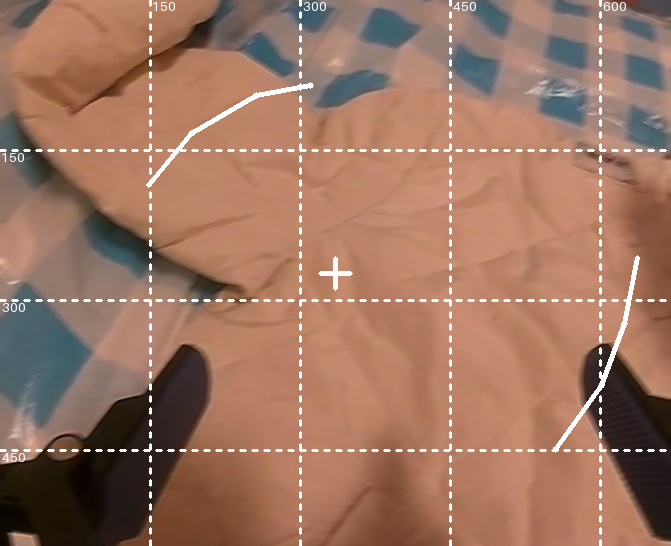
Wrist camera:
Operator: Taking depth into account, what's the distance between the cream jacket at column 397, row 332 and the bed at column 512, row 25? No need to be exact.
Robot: It comes to 456 mm.
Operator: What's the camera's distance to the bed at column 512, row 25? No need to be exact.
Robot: Looks like 492 mm.
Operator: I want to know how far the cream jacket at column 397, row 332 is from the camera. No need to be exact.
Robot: That's 230 mm.
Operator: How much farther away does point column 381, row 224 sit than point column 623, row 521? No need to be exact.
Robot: Close to 118 mm.
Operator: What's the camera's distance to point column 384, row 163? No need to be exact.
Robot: Around 318 mm.
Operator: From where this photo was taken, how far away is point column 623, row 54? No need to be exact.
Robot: That's 472 mm.
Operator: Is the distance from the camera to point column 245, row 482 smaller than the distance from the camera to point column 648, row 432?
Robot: no
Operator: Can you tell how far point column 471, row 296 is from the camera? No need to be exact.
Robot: It's roughly 242 mm from the lens.
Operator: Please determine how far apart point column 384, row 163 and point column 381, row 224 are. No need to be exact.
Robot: Roughly 59 mm.
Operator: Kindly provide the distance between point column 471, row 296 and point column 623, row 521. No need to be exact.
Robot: Around 140 mm.
